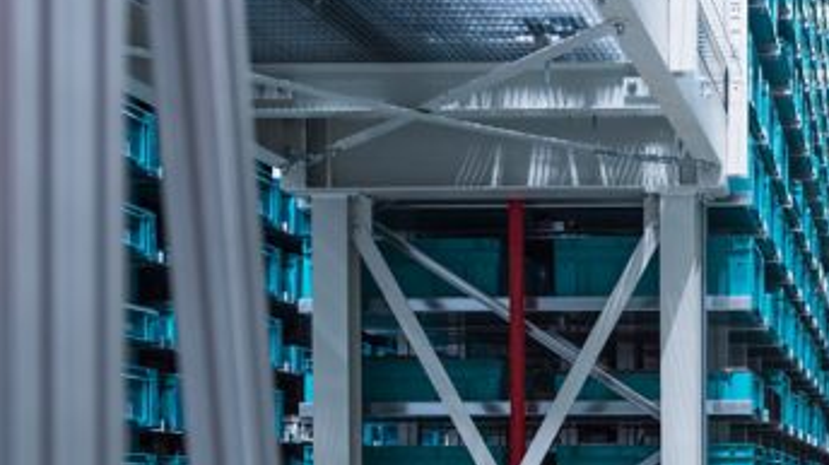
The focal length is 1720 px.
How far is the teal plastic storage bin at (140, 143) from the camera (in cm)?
982.0
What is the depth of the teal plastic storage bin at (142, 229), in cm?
1020.3
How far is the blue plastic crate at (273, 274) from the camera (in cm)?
1207.8
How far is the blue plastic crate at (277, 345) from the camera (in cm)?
1229.3
